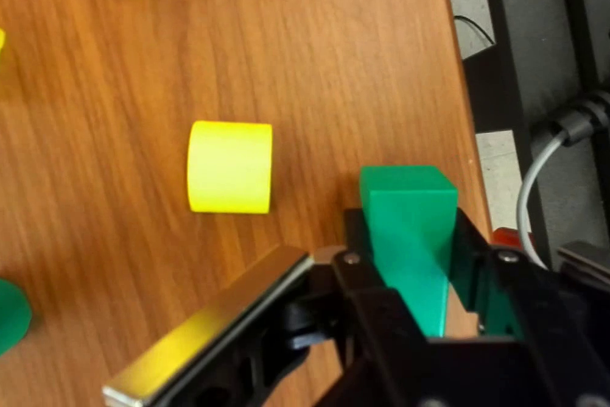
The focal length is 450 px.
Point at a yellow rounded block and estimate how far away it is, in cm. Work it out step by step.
Position in the image: (229, 150)
Edge pixels: (227, 213), (231, 122)
Size in the image = sqrt((231 - 227)^2 + (213 - 122)^2) = 91 px
True size: about 3.7 cm
Distance from the camera = focal length * true size / size in the image = 450 * 3.7 / 91 = 18.3 cm
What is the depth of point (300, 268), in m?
0.120
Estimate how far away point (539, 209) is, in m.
0.284
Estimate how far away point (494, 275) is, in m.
0.118
